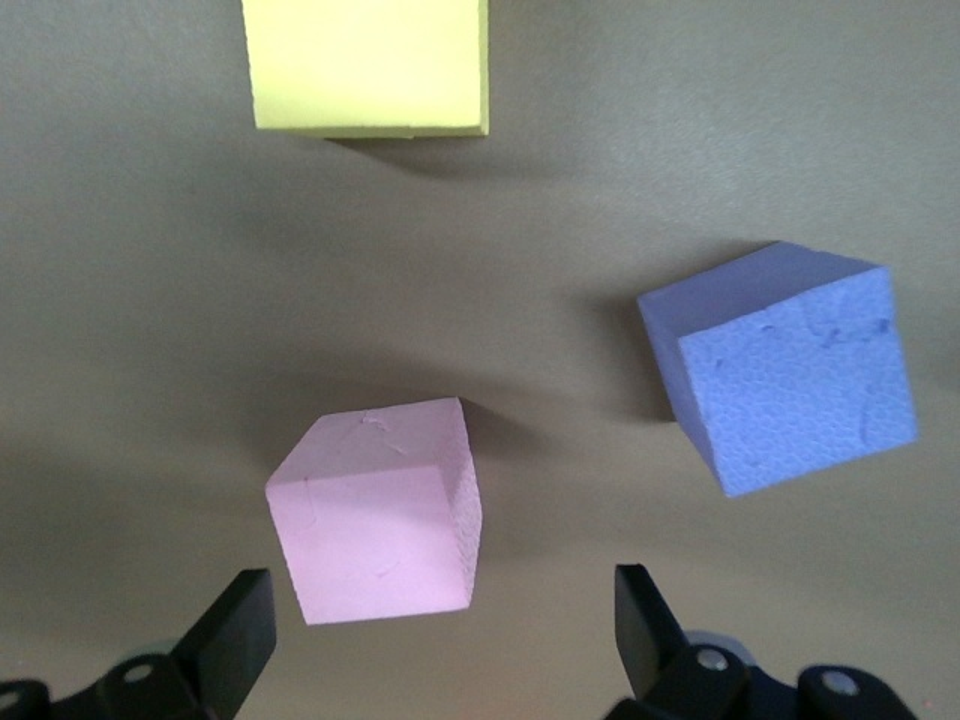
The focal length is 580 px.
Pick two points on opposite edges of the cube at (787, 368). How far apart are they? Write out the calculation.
True size ≈ 8.1 cm
Opposite edges: (752, 253), (819, 468)
Size in the image = sqrt((819 - 752)^2 + (468 - 253)^2) = 225 px
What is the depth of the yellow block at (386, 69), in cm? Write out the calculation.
True size ≈ 6.4 cm
Opposite edges: (251, 69), (486, 69)
Size in the image = 486 - 251 = 235 px
Depth = focal length * true size / size in the image = 580 * 6.4 / 235 = 15.8 cm
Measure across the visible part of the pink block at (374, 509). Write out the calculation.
True size ≈ 8.1 cm
Opposite edges: (361, 412), (389, 617)
Size in the image = sqrt((389 - 361)^2 + (617 - 412)^2) = 207 px
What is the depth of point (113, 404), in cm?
25.6
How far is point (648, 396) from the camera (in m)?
0.242
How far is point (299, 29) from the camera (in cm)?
15.3
